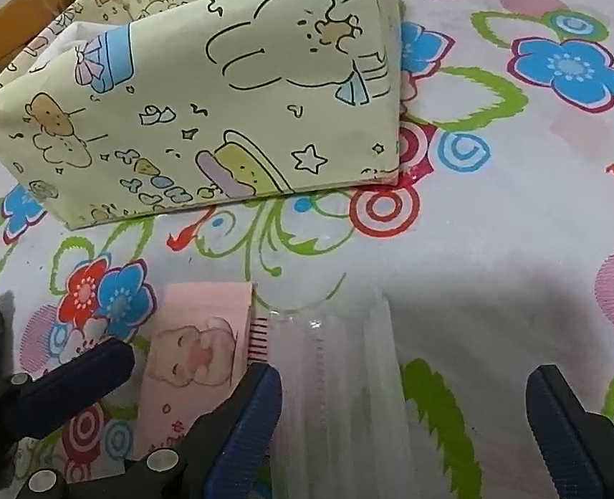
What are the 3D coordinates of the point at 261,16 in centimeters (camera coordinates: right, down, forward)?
(-1.7, -7.2, 12.4)

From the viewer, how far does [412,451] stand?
12.3 cm

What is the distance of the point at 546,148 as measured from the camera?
177 millimetres

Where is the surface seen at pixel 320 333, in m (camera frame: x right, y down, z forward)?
(0.004, 0.030, 0.156)

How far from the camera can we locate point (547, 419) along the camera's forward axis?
87 mm

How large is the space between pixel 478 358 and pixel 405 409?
3.0 cm

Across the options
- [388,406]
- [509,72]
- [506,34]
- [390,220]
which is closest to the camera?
[388,406]

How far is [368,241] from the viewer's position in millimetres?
175

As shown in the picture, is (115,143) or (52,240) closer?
(115,143)

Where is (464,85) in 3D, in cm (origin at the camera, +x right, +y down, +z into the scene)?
(8.3, -9.0, 21.8)

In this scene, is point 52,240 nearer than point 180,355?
No

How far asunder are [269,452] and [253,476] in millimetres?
42

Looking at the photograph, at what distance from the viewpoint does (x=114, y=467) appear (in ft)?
0.486

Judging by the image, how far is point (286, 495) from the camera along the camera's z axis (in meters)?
0.122

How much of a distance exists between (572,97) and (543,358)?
0.150m

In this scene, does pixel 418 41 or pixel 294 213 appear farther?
pixel 418 41

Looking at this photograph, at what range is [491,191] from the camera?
172mm

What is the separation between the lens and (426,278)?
0.515 ft

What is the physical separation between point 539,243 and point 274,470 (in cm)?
12.5

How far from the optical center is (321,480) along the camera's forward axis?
12.3cm

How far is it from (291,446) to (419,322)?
0.199ft

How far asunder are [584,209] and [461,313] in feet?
0.232

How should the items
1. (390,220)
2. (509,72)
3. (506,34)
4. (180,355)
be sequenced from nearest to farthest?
1. (180,355)
2. (390,220)
3. (509,72)
4. (506,34)
